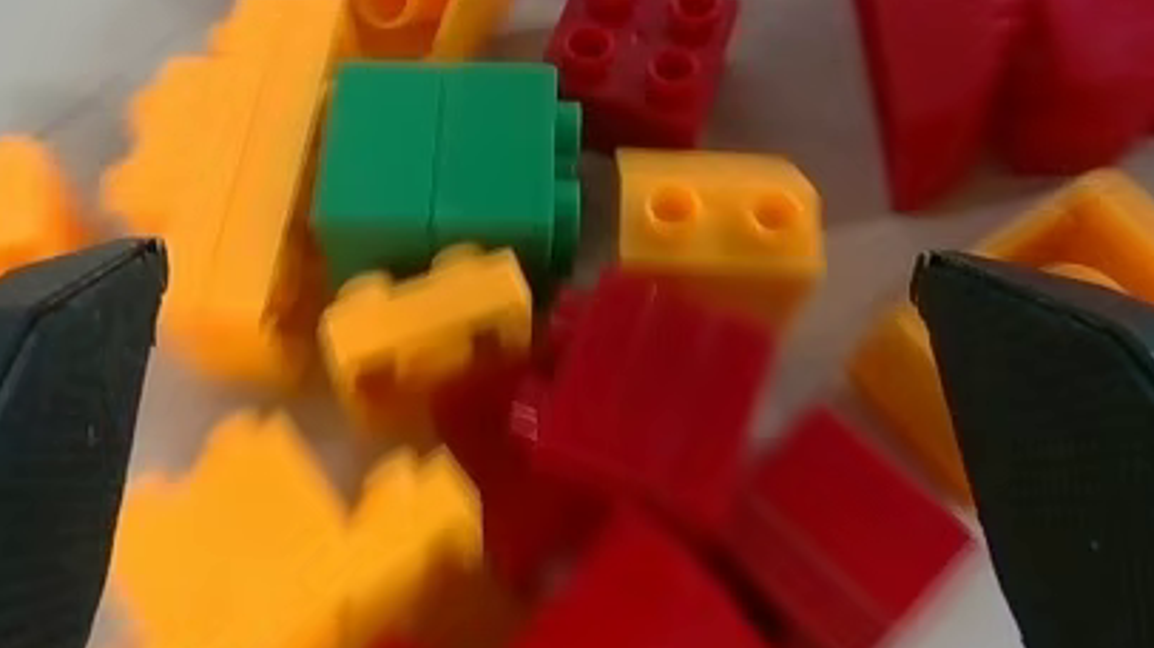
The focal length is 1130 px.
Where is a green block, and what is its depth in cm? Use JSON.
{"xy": [441, 154], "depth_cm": 17.4}
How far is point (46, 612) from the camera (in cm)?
7.4
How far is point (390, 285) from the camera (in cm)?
17.8
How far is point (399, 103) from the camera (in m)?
0.179
